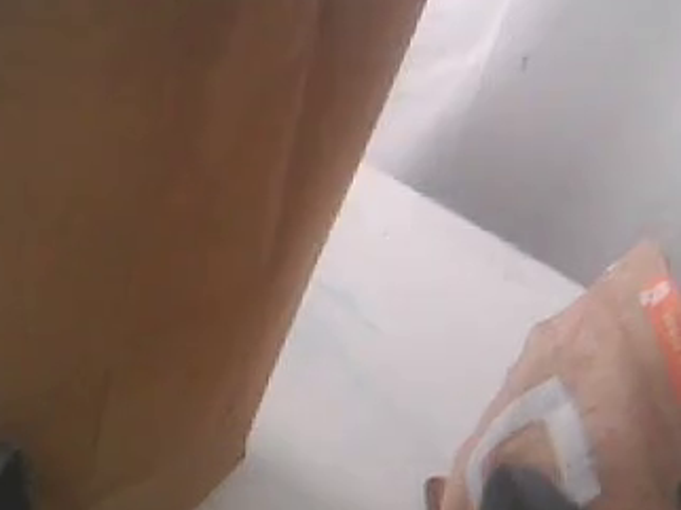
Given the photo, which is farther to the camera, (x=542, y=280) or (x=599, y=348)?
(x=542, y=280)

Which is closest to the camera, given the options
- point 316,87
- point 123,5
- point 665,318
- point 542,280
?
point 123,5

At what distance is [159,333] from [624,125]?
51.9 centimetres

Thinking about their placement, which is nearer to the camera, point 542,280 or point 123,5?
point 123,5

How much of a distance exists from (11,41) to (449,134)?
58.8cm

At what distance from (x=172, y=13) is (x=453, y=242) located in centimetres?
49.5

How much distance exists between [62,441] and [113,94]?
0.137 m

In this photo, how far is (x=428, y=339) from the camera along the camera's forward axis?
65.3 centimetres

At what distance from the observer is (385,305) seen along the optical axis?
67.1 centimetres

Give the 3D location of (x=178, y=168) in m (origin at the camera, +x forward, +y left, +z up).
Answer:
(0.307, 0.048, 0.026)

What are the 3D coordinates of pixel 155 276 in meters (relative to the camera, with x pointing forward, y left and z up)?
(0.328, 0.059, -0.007)

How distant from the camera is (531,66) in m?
0.795

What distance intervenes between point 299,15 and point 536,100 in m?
0.521

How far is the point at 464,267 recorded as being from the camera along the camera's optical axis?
28.82 inches

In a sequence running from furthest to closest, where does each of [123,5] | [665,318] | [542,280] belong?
[542,280], [665,318], [123,5]

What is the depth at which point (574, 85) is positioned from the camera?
0.784 m

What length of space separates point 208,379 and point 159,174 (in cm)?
11.1

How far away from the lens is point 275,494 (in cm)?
51.6

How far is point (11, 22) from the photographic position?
292 mm

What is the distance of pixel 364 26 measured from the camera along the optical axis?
358 millimetres

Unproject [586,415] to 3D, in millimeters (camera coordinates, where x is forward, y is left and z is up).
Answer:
(431, -99, -65)

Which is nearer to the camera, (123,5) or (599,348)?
(123,5)

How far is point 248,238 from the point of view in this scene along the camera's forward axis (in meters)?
0.344
